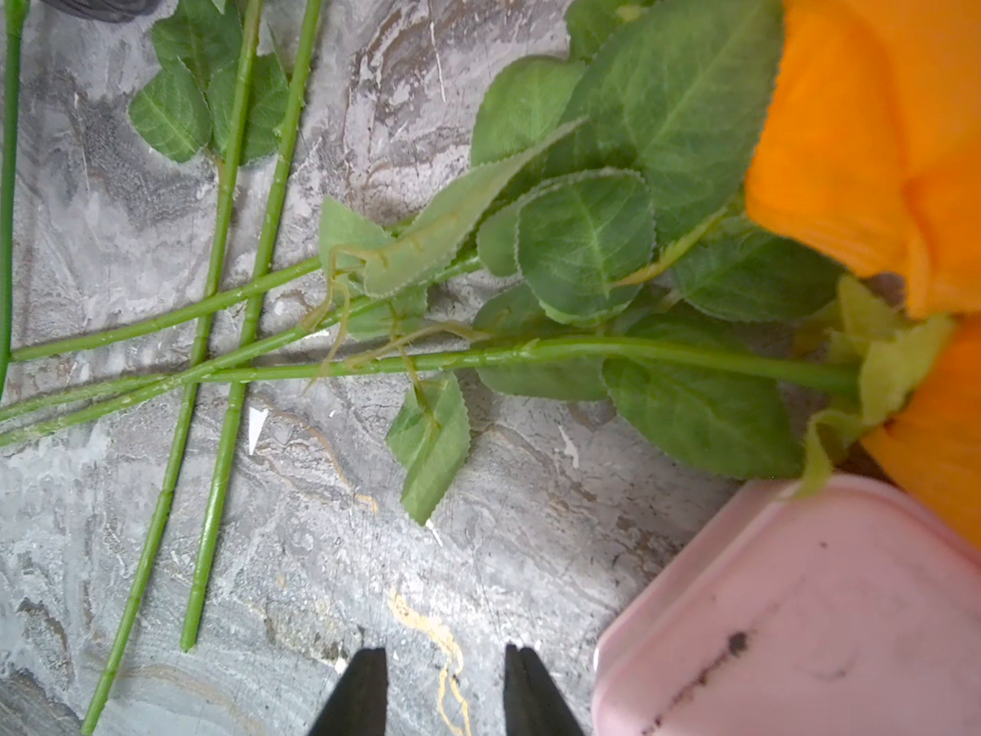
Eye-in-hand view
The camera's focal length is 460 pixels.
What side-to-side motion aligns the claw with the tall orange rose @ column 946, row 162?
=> right 70 millimeters
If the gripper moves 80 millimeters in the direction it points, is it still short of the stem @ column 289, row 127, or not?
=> yes
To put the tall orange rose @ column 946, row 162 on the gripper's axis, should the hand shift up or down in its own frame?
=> up
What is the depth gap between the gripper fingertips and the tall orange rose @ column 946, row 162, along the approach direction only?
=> 12 millimeters
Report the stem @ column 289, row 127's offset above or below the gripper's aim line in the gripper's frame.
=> up 98 millimeters
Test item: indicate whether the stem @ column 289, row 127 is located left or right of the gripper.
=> left
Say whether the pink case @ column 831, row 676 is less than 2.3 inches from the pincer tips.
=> no
